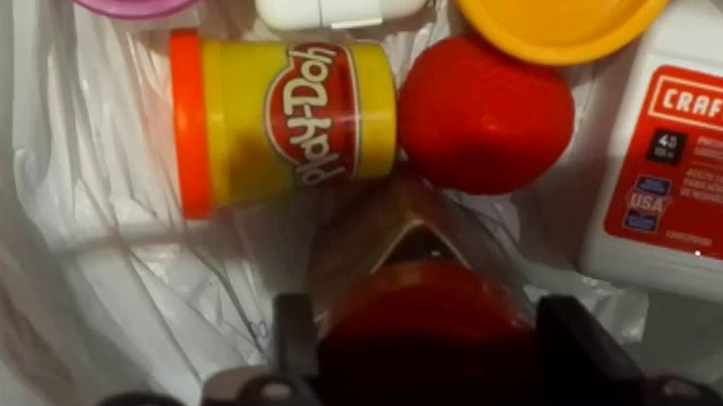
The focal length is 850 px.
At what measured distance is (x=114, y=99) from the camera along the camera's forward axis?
23.7 cm

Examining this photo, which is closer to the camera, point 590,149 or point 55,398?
point 55,398

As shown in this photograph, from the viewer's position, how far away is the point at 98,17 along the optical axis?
23.1cm

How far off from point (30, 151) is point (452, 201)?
118 millimetres

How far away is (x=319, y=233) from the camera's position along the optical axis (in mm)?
246

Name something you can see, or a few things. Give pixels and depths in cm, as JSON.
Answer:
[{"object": "yellow Play-Doh tub", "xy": [283, 114], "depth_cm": 20.8}, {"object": "strawberry plush toy", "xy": [484, 114], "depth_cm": 21.0}]

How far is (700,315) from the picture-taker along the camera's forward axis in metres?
0.239

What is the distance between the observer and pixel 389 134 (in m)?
0.215

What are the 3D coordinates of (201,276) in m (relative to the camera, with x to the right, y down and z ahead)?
(-0.048, 0.022, 0.249)

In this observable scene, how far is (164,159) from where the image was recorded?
0.793ft

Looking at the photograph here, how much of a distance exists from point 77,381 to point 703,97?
0.172 metres

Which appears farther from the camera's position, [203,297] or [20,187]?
[203,297]

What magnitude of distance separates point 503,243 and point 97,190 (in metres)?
0.118

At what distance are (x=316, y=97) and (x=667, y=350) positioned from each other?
12.0 centimetres

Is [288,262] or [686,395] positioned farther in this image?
[288,262]

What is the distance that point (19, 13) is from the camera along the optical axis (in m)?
0.215

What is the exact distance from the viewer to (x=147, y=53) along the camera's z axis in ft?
0.776

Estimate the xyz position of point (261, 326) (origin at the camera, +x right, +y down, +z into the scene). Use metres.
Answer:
(-0.031, 0.038, 0.255)
